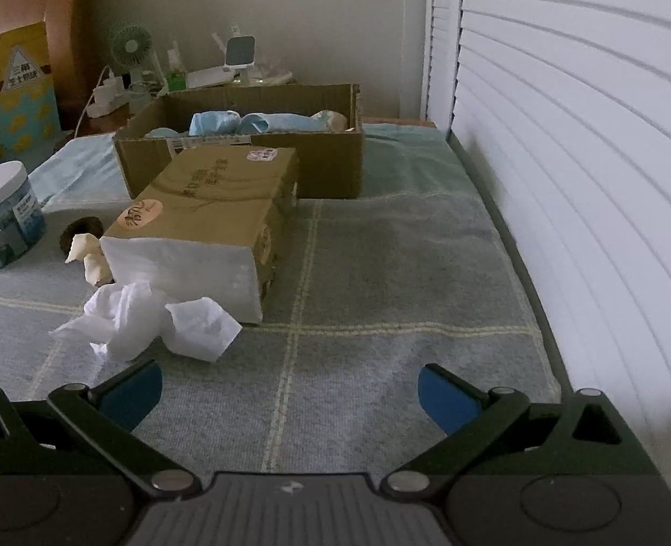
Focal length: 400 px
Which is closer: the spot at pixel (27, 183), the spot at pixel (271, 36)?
The spot at pixel (27, 183)

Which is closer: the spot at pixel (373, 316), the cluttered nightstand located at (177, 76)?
The spot at pixel (373, 316)

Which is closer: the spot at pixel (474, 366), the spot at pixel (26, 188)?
The spot at pixel (474, 366)

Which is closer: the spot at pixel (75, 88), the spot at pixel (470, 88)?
The spot at pixel (470, 88)

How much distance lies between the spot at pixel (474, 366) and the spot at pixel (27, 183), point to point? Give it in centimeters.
Around 39.9 centimeters

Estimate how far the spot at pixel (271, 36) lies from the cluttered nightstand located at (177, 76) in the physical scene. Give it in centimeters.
Around 28.4 centimeters

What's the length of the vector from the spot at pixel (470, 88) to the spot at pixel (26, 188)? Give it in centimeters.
Around 49.9 centimeters

